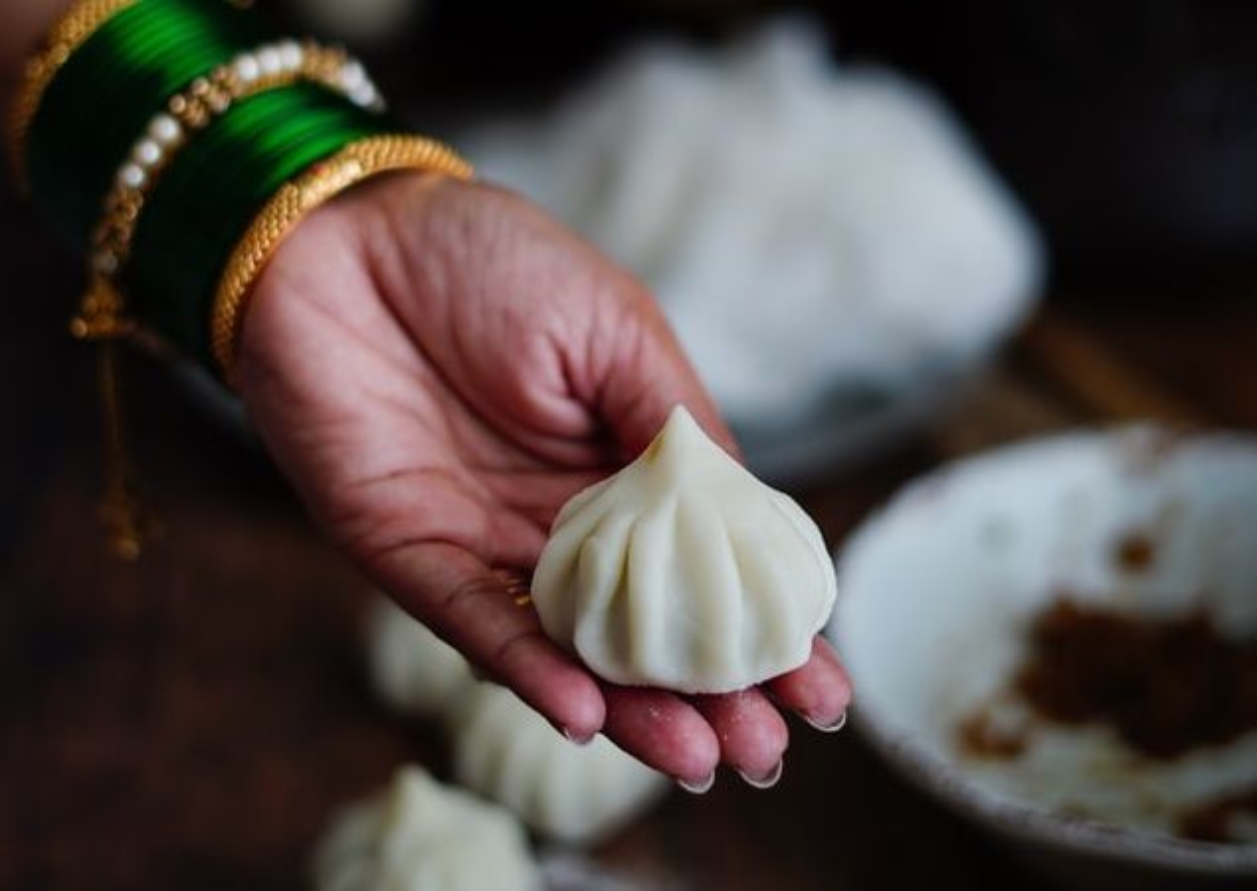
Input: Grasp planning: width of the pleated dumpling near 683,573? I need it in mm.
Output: Around 53 mm, I'd say.
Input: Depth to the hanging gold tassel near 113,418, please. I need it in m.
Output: 0.558 m, roughly.
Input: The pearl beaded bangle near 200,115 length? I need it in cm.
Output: Roughly 6.2 cm at its longest.
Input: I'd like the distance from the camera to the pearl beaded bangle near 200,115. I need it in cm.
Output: Its depth is about 51.9 cm.
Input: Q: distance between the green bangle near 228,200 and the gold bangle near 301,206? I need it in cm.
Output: They're about 1.6 cm apart.
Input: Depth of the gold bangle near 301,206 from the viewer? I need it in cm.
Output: The camera is 50.5 cm from the gold bangle near 301,206.
